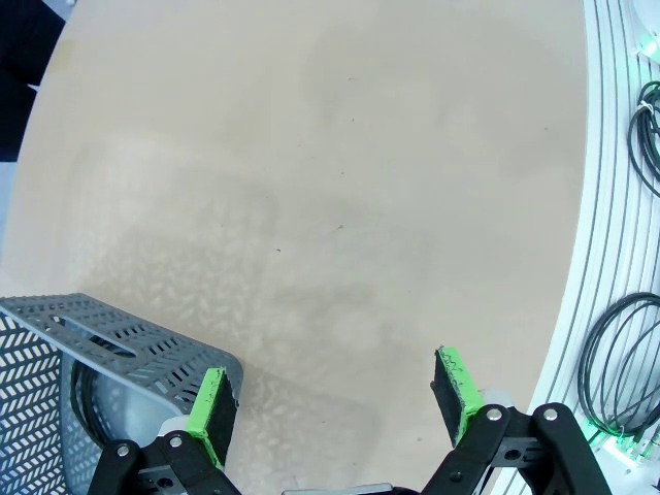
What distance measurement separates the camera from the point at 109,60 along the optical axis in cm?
31.0

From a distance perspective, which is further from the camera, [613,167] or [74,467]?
[613,167]

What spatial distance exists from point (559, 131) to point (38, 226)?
0.534m

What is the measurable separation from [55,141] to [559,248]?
0.515 meters

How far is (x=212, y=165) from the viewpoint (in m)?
0.304

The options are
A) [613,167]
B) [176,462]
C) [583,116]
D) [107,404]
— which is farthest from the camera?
[613,167]

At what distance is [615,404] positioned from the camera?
416mm

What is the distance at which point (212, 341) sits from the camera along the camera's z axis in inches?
12.09

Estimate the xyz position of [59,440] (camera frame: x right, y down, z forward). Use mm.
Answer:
(-319, 222, 315)

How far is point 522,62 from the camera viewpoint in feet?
0.930

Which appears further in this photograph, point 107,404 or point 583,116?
point 107,404

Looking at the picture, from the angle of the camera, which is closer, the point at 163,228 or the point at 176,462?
the point at 176,462

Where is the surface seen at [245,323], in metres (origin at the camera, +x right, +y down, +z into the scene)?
(-0.070, 0.059, 0.304)

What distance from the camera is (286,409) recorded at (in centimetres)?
30.4

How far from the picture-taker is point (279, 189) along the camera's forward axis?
300mm

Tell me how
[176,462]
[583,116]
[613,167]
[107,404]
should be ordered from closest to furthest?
1. [176,462]
2. [583,116]
3. [107,404]
4. [613,167]

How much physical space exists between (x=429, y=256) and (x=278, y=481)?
0.250 meters

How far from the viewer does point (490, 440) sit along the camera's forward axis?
0.078m

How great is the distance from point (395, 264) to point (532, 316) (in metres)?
0.132

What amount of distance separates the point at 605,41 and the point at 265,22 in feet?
1.723

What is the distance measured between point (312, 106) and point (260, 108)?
1.79 inches

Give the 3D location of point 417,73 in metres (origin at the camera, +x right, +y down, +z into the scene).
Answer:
(0.075, -0.154, 0.291)

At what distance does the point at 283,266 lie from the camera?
0.301 metres
